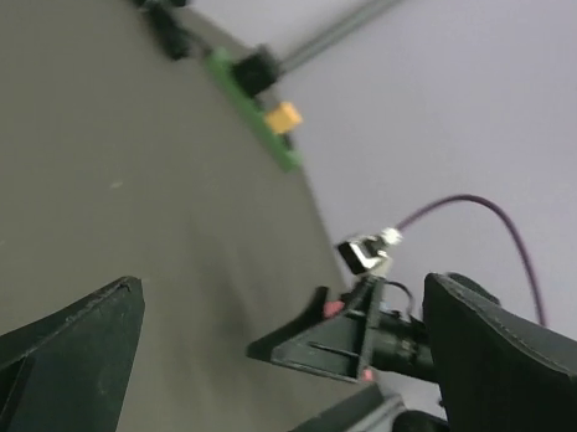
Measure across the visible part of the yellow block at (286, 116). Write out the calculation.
True size ≈ 5.4 cm
Edge pixels: (271, 127), (296, 109)
Apparent size = √((296 - 271)² + (127 - 109)²) = 31 px
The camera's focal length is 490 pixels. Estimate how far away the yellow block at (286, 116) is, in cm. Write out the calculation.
Depth = focal length × true size / apparent size = 490 × 5.4 / 31 = 85.4 cm
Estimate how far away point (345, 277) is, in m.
0.931
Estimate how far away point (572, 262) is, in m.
0.773
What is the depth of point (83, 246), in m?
0.437
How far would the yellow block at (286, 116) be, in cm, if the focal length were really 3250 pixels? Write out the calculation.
Depth = focal length × true size / apparent size = 3250 × 5.4 / 31 = 566.1 cm
